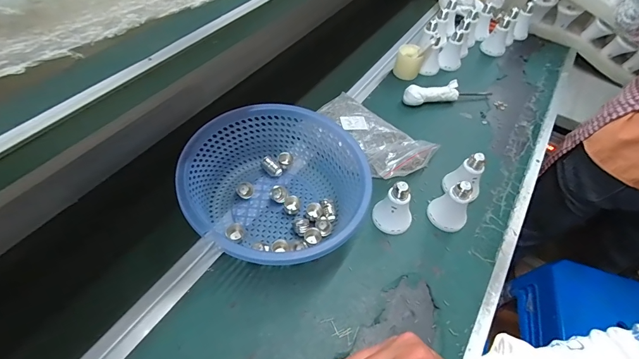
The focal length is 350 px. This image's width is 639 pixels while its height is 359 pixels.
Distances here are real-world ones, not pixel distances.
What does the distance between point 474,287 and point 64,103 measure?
2.844 feet

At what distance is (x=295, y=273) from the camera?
1.750ft

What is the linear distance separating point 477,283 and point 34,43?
57.2cm

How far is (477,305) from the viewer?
0.517 metres

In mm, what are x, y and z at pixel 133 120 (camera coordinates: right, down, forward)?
(-344, -110, 655)

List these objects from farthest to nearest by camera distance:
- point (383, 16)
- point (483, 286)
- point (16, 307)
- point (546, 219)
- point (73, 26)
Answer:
point (383, 16) → point (546, 219) → point (16, 307) → point (483, 286) → point (73, 26)

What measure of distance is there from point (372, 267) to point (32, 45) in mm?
480

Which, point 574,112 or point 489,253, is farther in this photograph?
point 574,112

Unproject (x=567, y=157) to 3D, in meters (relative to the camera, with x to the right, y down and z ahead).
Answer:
(0.557, -0.049, 0.794)

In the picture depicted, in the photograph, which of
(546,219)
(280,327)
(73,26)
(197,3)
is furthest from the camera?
(546,219)

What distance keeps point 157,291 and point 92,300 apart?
0.300 meters

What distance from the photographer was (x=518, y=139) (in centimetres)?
75.6

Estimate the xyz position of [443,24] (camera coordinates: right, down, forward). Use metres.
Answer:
(0.332, -0.415, 0.944)

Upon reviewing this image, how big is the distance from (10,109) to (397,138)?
0.755 metres

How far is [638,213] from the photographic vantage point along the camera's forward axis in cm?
73.1

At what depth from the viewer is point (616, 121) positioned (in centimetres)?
67.7

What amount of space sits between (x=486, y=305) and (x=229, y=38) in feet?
2.921

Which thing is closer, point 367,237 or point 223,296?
point 223,296

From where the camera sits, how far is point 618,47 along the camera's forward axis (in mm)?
971

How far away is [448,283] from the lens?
53.4 centimetres

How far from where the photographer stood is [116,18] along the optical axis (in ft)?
0.584

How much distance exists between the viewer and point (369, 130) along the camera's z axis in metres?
0.687

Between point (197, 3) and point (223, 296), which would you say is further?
point (223, 296)
